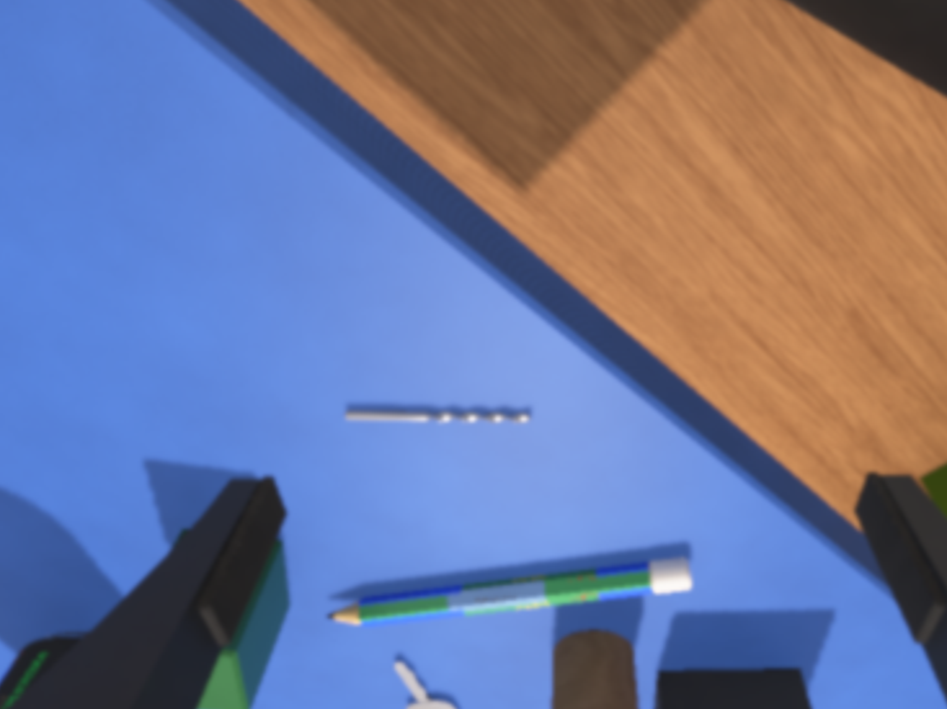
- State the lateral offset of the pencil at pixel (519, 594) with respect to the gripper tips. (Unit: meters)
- left: 0.016 meters
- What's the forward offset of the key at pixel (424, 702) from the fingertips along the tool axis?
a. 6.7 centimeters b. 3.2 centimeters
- a.
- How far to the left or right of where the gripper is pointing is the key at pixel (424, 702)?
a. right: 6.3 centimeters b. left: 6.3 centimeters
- b.
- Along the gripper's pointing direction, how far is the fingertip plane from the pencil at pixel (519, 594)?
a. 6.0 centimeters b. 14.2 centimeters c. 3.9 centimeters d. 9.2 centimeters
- a.
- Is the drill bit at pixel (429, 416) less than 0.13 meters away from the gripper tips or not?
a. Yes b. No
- a.
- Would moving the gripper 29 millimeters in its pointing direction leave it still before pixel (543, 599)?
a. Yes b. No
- a.
